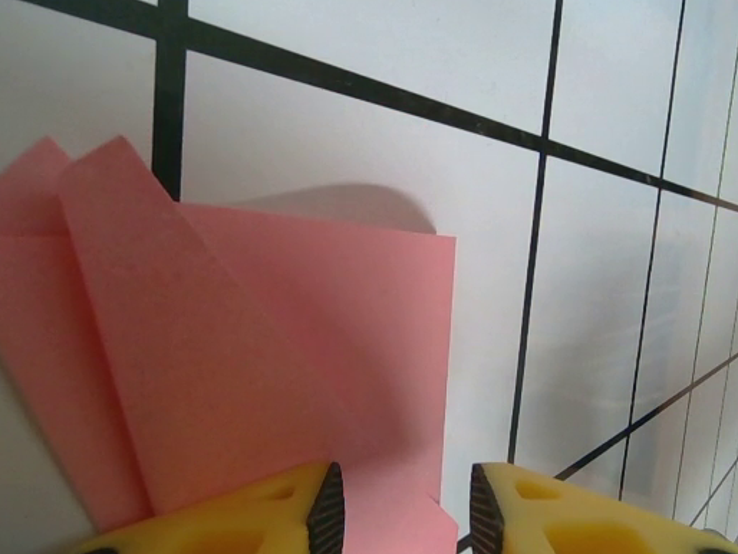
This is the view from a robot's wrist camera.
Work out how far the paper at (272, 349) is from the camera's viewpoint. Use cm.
Approx. 8.1 cm.
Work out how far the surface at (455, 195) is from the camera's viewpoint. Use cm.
Approx. 11.8 cm.
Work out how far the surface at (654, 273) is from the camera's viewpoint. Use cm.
Approx. 22.3 cm.
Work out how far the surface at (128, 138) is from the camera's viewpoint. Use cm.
Approx. 6.9 cm.
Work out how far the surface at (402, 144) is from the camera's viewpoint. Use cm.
Approx. 10.4 cm.
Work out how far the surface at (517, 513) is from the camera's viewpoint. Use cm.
Approx. 7.1 cm.
